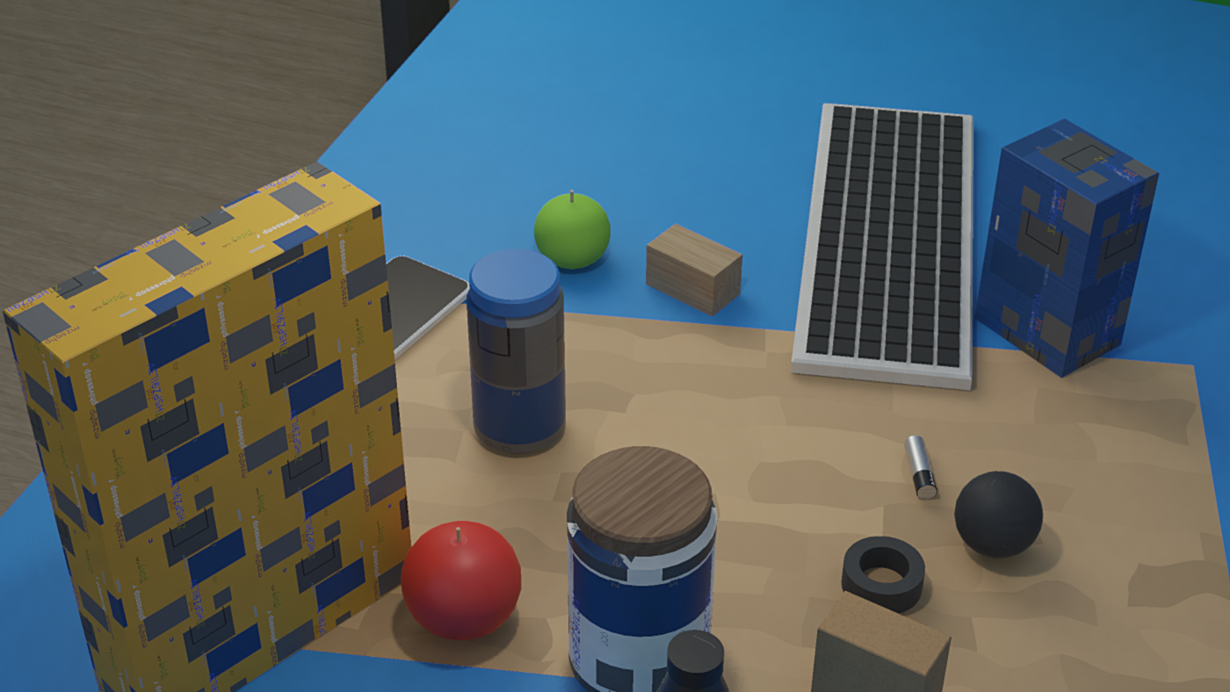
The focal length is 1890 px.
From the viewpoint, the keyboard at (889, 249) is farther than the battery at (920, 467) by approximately 0.19 meters.
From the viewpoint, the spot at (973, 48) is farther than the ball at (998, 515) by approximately 0.55 meters.
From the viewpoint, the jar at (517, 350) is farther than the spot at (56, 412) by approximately 0.28 meters.
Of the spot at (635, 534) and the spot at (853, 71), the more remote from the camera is the spot at (853, 71).
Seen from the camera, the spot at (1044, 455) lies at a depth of 1.32 meters.
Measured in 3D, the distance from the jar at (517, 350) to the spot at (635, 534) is 0.24 meters.
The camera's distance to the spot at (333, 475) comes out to 1.12 meters.
